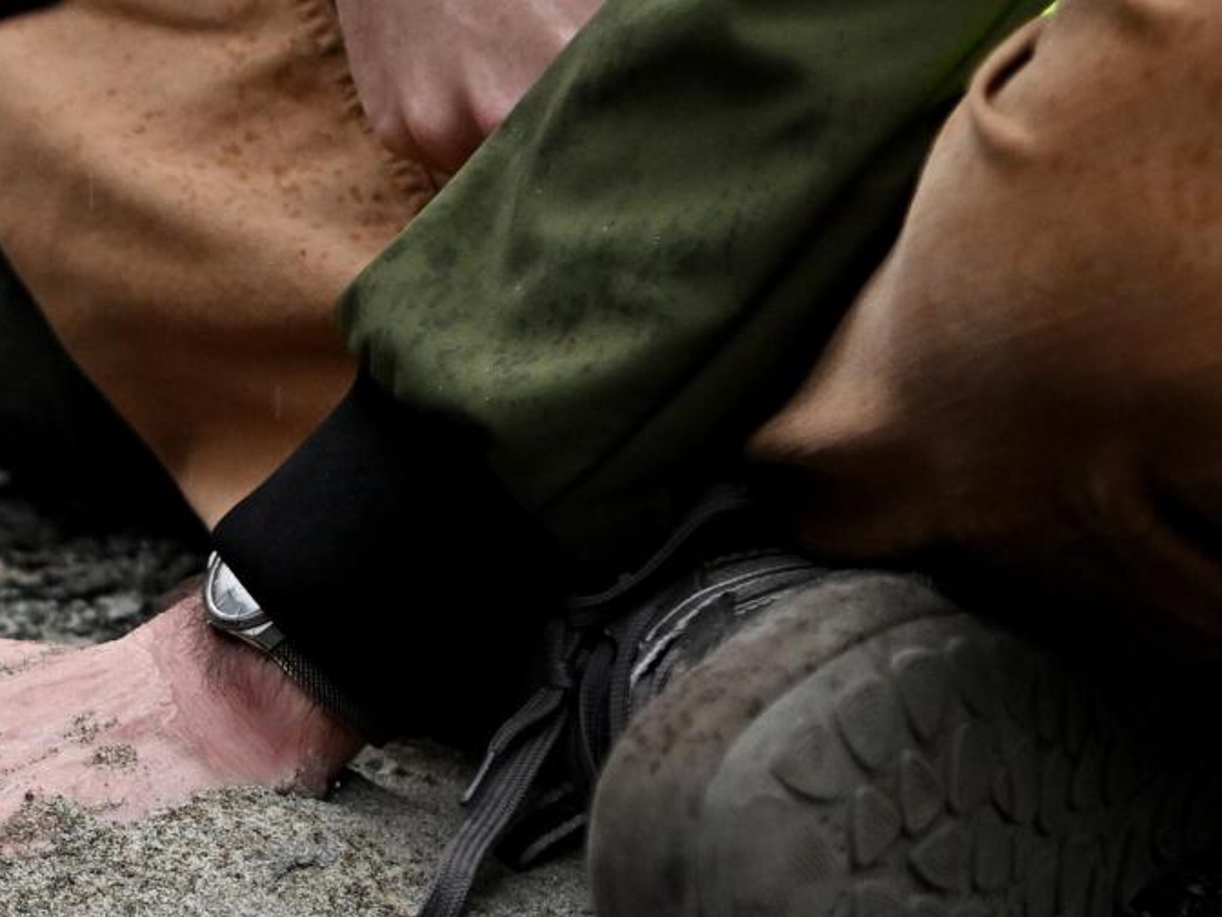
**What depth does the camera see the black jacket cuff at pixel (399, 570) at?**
0.995 metres.

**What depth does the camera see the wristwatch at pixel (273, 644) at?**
1.035 metres.

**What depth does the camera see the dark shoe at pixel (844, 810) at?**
0.872 metres.

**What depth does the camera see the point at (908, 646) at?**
0.890 metres.

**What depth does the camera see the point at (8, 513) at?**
1.330 metres.

